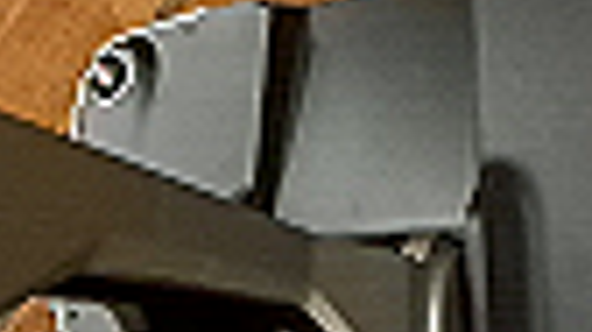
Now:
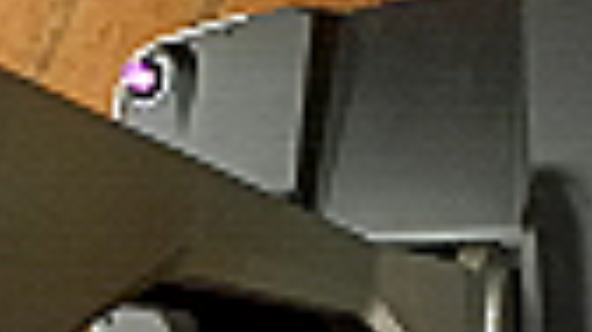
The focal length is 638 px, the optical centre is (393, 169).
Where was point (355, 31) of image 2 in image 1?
[315, 26]
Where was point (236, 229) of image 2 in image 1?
[157, 224]
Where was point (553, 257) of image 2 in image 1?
[497, 246]
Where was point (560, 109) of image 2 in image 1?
[507, 101]
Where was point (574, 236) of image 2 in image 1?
[520, 225]
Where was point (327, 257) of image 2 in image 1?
[260, 250]
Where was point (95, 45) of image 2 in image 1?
[62, 42]
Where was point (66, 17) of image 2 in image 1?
[33, 14]
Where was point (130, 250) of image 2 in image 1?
[42, 246]
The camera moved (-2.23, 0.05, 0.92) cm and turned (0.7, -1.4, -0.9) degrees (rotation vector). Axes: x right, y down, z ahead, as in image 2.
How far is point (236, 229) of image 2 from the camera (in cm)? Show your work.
Match in image 1: (157, 224)
Lens distortion: small
Without the rotation = (157, 224) rotated by (-0.7, 1.4, 0.9) degrees = (173, 228)
Parallax in x = 173 - 236 = -63 px
Pixels from centre = 173 - 393 = -220 px
Depth = (focal length * move right - pixels from centre * move ahead) / parallax = (638 * (-2.23) - (-220) * 0.92) / (-63) = (-1422.74 - (-202.4)) / (-63) = -1220.34 / (-63) = 19.4 cm
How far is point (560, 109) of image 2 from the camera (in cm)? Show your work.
Match in image 1: (507, 101)
Lens distortion: small
Without the rotation = (507, 101) rotated by (-0.7, 1.4, 0.9) degrees = (524, 110)
Parallax in x = 524 - 560 = -36 px
Pixels from centre = 524 - 393 = 131 px
Depth = (focal length * move right - pixels from centre * move ahead) / parallax = (638 * (-2.23) - 131 * 0.92) / (-36) = (-1422.74 - 120.52) / (-36) = -1543.26 / (-36) = 42.9 cm
